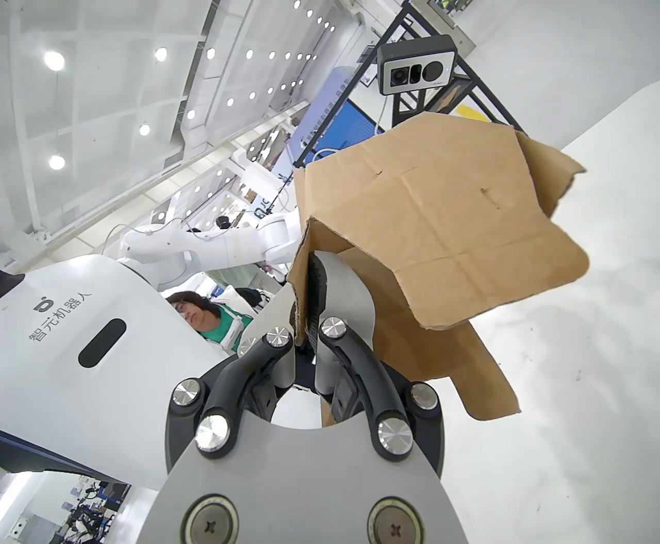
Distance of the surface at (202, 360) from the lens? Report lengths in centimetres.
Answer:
Approx. 39.2 cm
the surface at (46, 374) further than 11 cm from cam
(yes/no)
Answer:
Yes
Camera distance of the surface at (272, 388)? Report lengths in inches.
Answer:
Approx. 3.3 in
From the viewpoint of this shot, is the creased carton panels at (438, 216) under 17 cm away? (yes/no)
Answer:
Yes
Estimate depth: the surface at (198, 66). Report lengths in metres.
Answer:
Approx. 4.093 m
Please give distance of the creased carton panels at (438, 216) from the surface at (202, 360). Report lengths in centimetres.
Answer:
Approx. 41.2 cm
